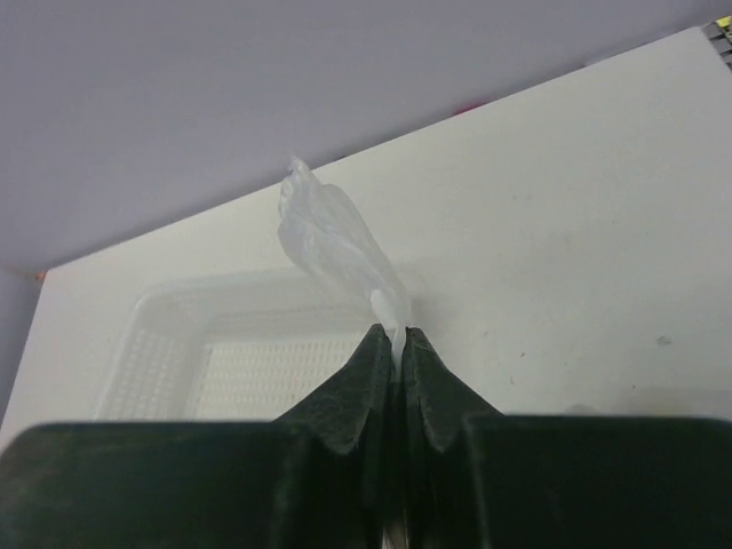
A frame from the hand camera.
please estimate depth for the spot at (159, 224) 87 centimeters
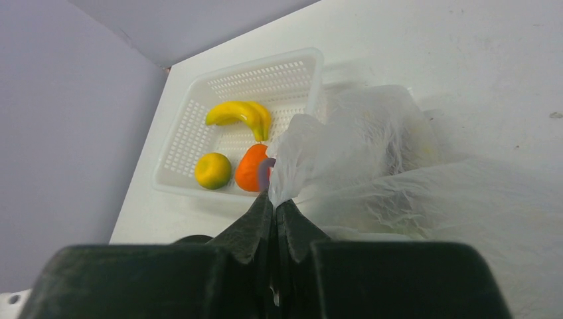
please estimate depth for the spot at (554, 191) 31 centimeters
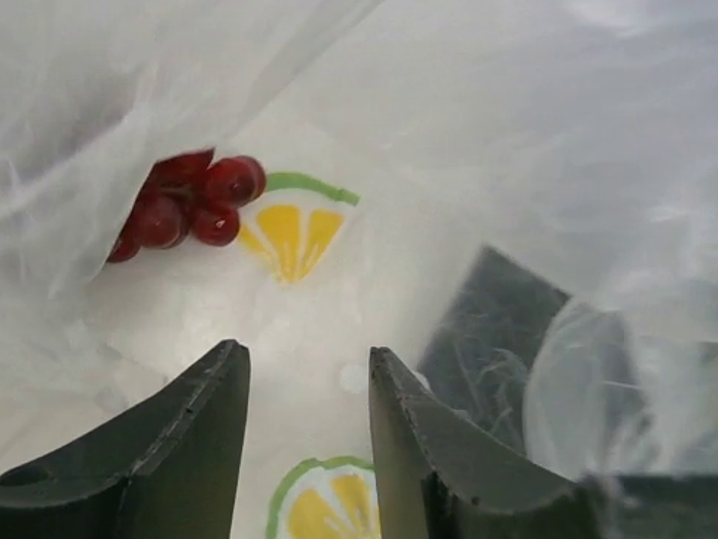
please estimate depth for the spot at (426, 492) 7 centimeters
